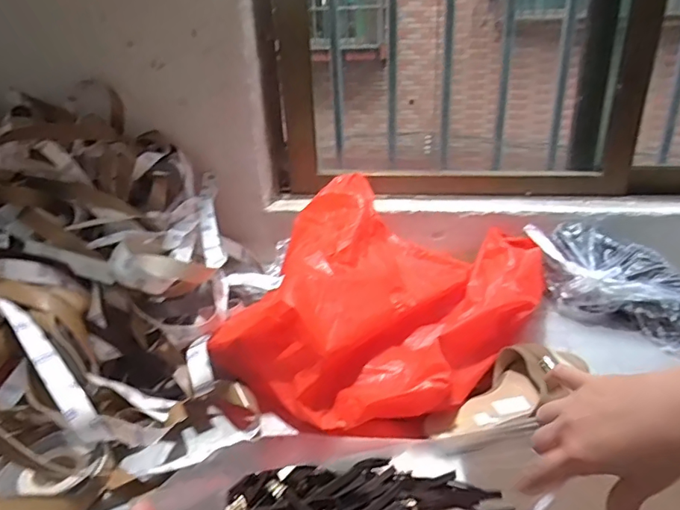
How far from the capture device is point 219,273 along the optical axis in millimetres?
749

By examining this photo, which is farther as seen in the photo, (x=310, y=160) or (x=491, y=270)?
(x=310, y=160)

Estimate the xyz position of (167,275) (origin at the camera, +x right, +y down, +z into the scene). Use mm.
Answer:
(-195, 23, 580)

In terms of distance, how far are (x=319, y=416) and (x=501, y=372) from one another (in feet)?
0.76

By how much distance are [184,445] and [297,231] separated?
1.176ft

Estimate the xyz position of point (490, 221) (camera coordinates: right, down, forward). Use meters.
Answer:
(0.263, -0.058, 0.879)

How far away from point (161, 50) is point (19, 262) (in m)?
0.44

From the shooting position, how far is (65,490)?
1.566 feet

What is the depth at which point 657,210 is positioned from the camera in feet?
2.79

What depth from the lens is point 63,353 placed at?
0.55 meters

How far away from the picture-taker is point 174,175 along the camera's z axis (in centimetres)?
84.0

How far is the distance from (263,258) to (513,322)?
1.548ft

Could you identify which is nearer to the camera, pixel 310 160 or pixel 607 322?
pixel 607 322

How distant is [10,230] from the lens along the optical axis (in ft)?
2.26

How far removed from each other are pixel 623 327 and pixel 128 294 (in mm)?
684

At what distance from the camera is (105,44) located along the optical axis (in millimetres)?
855

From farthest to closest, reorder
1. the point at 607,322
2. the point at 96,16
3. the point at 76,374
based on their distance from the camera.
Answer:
the point at 96,16
the point at 607,322
the point at 76,374

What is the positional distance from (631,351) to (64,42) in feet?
3.33

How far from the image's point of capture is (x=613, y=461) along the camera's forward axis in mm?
329

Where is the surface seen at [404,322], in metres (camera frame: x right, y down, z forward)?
(0.085, 0.089, 0.658)

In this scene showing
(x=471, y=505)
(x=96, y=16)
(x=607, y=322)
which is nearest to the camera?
(x=471, y=505)

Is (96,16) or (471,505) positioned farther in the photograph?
(96,16)

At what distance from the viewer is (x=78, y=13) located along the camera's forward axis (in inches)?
33.15
